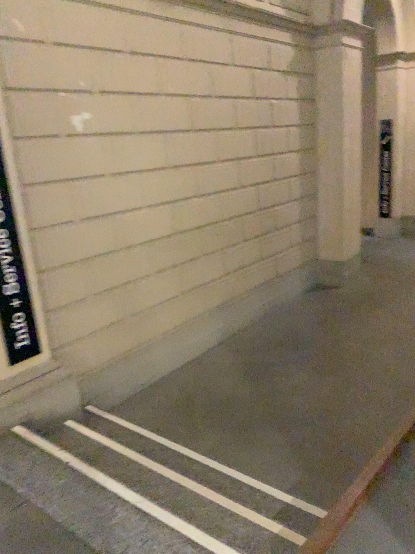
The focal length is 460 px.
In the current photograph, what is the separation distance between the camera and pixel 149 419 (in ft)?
10.8

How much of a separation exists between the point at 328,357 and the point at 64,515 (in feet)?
8.76

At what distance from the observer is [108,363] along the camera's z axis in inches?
142

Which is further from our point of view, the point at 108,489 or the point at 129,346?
the point at 129,346

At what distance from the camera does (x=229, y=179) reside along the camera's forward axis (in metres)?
4.61

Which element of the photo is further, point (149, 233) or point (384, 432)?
point (149, 233)

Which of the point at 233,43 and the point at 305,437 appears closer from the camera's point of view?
the point at 305,437

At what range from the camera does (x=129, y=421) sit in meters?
3.24

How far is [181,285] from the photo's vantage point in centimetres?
422

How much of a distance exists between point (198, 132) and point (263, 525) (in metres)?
3.22

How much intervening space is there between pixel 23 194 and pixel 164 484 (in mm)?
1900

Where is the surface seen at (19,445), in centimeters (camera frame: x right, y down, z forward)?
(-102, 95, 249)

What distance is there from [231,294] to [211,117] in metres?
1.80

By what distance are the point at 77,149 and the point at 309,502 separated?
102 inches

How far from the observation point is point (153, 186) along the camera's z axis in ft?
12.4

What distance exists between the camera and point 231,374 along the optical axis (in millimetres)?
3896

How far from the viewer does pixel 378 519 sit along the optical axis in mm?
1879

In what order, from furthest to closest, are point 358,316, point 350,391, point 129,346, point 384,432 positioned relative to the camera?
point 358,316 → point 129,346 → point 350,391 → point 384,432

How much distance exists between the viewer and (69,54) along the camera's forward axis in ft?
9.93

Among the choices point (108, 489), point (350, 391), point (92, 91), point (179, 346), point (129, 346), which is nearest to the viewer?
point (108, 489)

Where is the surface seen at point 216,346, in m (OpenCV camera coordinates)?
(0.09, 0.73, 4.44)

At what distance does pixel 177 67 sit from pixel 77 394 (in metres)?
2.72

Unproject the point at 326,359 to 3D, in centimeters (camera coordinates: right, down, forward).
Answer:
(104, 77, 400)
